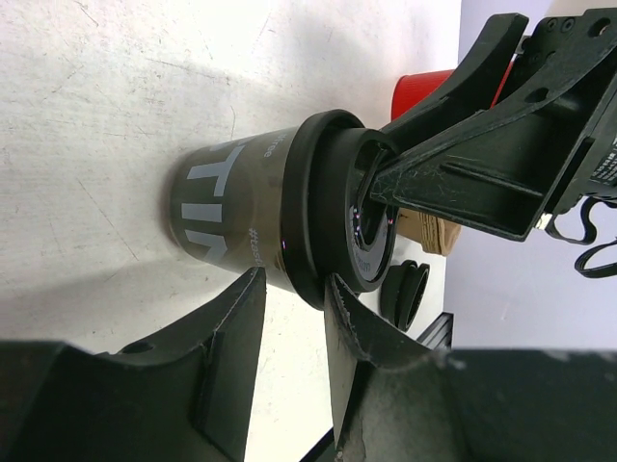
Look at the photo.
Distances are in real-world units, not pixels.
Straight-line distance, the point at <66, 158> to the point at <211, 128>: 3.3 inches.
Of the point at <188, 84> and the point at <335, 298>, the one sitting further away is the point at <188, 84>.
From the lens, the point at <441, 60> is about 23.1 inches away.
